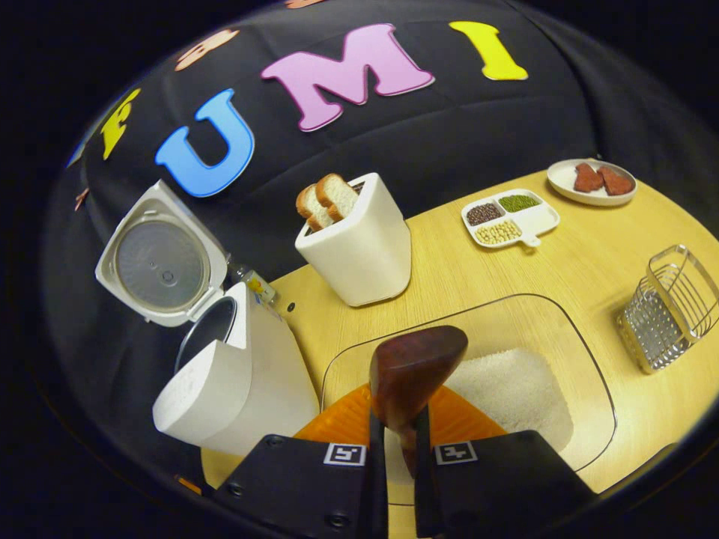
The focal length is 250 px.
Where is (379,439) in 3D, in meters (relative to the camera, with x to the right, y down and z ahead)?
(0.005, 0.078, 0.074)

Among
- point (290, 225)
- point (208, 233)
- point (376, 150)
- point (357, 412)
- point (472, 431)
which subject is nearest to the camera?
point (472, 431)

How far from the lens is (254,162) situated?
1.759ft

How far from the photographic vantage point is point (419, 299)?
14.03 inches

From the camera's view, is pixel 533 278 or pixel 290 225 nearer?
pixel 533 278

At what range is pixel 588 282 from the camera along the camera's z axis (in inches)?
8.05

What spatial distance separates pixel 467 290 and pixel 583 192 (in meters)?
0.359

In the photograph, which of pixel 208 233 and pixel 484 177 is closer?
pixel 208 233

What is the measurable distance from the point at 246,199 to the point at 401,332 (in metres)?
0.574

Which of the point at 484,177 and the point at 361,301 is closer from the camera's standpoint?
the point at 361,301

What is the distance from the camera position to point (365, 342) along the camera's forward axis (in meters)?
0.345

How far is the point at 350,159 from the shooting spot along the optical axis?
0.549m

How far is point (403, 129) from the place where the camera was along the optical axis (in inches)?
19.55

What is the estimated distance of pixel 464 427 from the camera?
72 millimetres

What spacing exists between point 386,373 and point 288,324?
469 millimetres

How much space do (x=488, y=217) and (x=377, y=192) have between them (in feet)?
0.733

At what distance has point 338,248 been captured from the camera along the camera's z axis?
321 mm

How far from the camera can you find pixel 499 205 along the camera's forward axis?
40.2cm

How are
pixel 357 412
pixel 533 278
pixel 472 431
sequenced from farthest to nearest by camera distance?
pixel 533 278 > pixel 357 412 > pixel 472 431

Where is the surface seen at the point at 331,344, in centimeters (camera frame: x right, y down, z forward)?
(-5.0, 14.1, 38.2)

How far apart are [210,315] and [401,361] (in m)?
0.406

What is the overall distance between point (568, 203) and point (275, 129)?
69.2 cm

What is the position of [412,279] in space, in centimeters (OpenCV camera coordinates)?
(8.9, 1.9, 39.9)
